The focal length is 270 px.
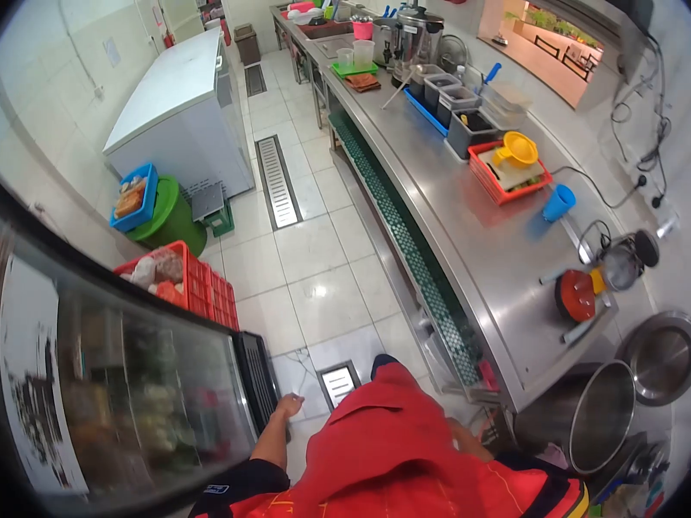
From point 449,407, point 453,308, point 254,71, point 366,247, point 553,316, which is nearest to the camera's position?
point 553,316

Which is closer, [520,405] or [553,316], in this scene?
[520,405]

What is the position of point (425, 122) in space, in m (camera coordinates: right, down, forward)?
(0.342, -0.583, 0.993)

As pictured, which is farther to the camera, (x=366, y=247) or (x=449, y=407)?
(x=366, y=247)

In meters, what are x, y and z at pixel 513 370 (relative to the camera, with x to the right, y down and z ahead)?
(0.440, 0.307, 0.558)

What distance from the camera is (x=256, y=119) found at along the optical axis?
7.157ft

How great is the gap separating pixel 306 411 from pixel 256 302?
2.369 ft

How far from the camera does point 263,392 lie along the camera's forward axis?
3.649 feet

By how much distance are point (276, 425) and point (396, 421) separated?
284mm

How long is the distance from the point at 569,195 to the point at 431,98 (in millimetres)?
661

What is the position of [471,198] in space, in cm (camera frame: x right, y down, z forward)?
(44.0, -20.7, 84.1)

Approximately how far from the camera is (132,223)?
3.613ft

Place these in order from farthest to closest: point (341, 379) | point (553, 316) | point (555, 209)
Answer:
point (341, 379)
point (555, 209)
point (553, 316)

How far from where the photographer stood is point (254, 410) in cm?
99.7

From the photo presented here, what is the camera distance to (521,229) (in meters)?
0.749

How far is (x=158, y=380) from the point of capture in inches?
25.20

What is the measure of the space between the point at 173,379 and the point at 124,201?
3.459 ft

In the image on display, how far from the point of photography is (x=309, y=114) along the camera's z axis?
2.221 meters

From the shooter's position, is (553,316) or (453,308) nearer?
(553,316)

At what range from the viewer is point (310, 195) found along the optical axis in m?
1.842

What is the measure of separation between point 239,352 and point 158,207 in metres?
0.957

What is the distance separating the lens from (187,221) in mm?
1416

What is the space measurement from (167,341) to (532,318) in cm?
115.2
